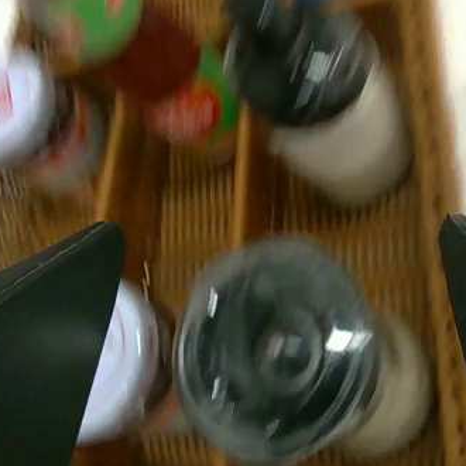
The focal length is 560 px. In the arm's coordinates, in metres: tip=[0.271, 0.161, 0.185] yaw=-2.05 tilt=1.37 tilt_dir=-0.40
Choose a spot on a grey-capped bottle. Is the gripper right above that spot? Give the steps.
Grey-capped bottle: pixel (283, 352)
Where the gripper would land: (311, 255)
Offset right in the image ≈ -0.008 m
Offset up in the image ≈ -0.028 m
Image right, in the arm's axes = (cos(yaw), sin(yaw)) = (cos(-2.05), sin(-2.05)) = (-0.461, -0.887)
Image up, in the arm's axes = (-sin(yaw), cos(yaw)) = (0.887, -0.461)
Move = offset right · image right + offset up · image up = -0.008 · (-0.461, -0.887) + (-0.028) · (0.887, -0.461) = (-0.021, 0.020) m
Target = tip + move = (0.271, 0.161) + (-0.021, 0.020) = (0.250, 0.181) m
Length of the move = √((-0.021)² + 0.020²) = 0.029 m
Lined up (within 0.02 m)? 0.029 ≥ 0.02, so no
